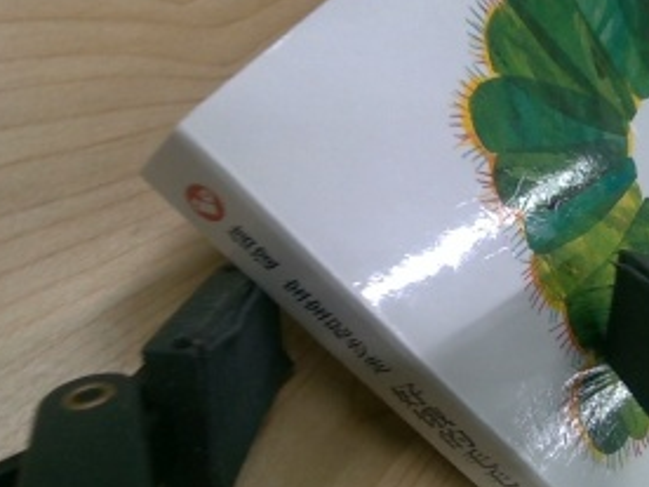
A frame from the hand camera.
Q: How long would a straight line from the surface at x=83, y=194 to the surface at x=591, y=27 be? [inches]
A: 4.4 inches
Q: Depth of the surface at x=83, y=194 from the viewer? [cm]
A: 11.3 centimetres
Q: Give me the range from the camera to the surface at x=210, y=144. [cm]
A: 7.1 centimetres
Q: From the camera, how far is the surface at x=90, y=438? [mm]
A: 57 millimetres
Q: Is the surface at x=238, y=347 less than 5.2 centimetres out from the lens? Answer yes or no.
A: no
